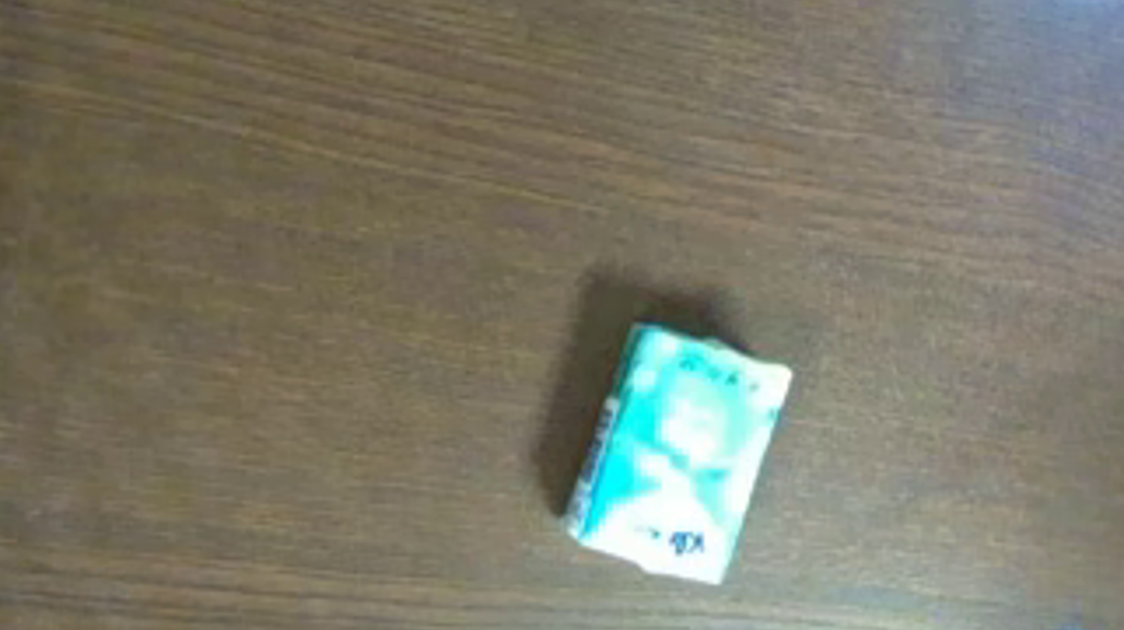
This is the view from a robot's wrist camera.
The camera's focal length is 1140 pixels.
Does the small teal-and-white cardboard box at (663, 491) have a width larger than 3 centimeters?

yes

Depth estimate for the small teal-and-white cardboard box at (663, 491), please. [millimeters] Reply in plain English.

Seen from the camera, the small teal-and-white cardboard box at (663, 491) lies at a depth of 372 millimeters.

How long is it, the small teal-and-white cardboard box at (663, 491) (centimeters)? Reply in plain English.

Along its longest axis, the small teal-and-white cardboard box at (663, 491) measures 7.7 centimeters.

